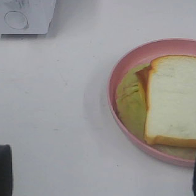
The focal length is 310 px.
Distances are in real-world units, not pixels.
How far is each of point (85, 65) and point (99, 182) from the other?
19.4 cm

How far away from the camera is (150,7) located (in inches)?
22.96

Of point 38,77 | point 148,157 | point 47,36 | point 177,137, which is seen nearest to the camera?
point 177,137

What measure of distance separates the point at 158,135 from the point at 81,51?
0.223m

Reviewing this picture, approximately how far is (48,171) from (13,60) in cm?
20.9

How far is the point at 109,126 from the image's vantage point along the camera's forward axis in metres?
0.420

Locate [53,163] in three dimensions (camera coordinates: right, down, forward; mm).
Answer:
(-55, 81, 389)

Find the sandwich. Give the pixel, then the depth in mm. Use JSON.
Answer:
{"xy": [187, 101], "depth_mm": 378}

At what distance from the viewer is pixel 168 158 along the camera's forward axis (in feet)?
1.187

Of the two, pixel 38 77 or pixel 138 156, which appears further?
pixel 38 77

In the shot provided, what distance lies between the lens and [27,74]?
485 mm

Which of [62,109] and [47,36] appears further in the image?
[47,36]

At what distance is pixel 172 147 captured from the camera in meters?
0.371

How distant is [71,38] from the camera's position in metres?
0.535

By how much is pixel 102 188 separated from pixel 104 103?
0.124 m

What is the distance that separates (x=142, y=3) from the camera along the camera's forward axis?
589 mm

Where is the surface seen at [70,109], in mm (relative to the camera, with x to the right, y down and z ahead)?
(-39, 17, 440)

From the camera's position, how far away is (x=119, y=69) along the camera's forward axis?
44.9 centimetres
